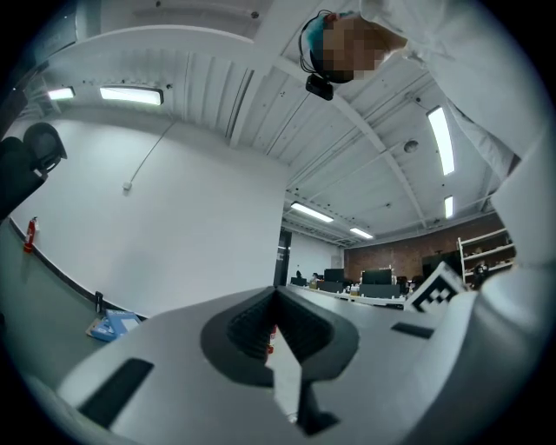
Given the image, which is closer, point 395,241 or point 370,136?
point 370,136

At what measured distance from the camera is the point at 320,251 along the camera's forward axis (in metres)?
4.89

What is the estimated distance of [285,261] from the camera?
179.24 inches

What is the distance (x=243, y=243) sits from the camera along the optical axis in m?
1.42

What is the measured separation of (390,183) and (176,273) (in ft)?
11.41

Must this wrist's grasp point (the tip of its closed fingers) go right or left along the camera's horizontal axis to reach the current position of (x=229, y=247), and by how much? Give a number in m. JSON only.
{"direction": "left", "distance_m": 0.528}

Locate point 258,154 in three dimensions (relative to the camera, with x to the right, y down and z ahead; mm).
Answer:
(-303, -1042, 1837)

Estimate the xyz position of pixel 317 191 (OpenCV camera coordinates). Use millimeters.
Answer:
(827, -668, 2679)

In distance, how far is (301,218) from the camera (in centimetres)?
375.4

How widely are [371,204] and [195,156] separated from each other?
11.681 feet

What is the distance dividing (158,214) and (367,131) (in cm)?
240.4

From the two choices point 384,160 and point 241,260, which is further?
point 384,160

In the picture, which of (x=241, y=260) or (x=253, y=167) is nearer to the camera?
(x=241, y=260)

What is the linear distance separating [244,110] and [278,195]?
113.5 centimetres

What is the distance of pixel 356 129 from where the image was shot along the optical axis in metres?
1.31

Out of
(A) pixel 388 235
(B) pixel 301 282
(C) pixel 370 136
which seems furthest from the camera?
(A) pixel 388 235

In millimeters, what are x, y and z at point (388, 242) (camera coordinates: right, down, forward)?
(4216, 762, 4128)

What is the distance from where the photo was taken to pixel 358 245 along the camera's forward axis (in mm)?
4964

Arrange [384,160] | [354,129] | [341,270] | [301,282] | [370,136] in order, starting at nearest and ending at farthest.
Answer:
1. [370,136]
2. [354,129]
3. [384,160]
4. [341,270]
5. [301,282]

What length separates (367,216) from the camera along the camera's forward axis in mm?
3327

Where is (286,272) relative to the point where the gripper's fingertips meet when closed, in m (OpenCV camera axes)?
(0.262, 1.678, 4.301)

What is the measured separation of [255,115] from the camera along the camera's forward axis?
136.4cm

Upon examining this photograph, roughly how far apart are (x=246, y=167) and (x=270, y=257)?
123.2 centimetres

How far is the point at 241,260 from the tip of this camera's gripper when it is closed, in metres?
1.37

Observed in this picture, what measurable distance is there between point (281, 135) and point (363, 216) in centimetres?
313.3

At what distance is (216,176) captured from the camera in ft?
4.73

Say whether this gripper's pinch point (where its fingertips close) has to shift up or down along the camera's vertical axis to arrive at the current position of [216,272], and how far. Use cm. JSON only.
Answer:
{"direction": "down", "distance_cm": 44.7}
